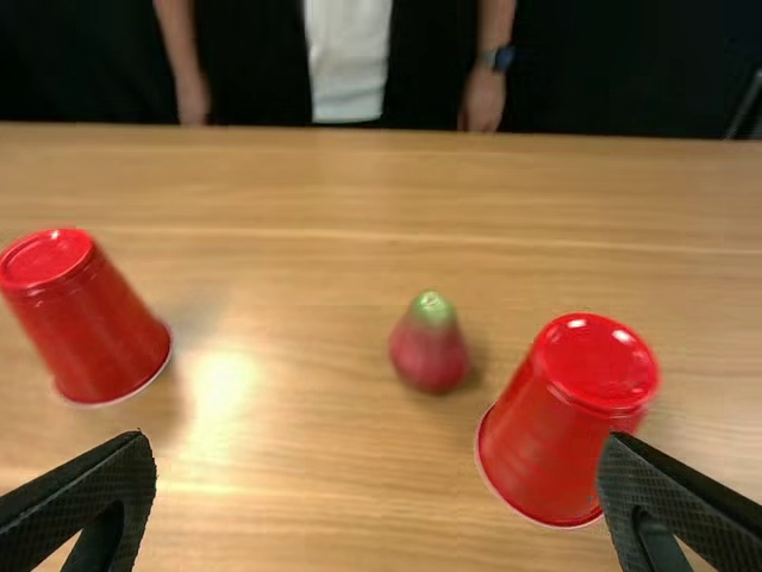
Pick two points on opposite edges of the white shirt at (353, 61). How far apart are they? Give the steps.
Real size: about 11.0 cm
Opposite edges: (310, 61), (386, 61)
Size in pixels = 386 - 310 = 76 px
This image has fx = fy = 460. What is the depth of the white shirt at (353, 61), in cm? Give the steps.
Depth = focal length * real size / size in pixels = 460 * 11.0 / 76 = 66.6 cm
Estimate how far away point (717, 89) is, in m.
0.944
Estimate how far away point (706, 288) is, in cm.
42.1
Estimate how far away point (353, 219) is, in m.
0.509
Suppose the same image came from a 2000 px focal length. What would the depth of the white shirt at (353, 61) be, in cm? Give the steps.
Depth = focal length * real size / size in pixels = 2000 * 11.0 / 76 = 289.5 cm
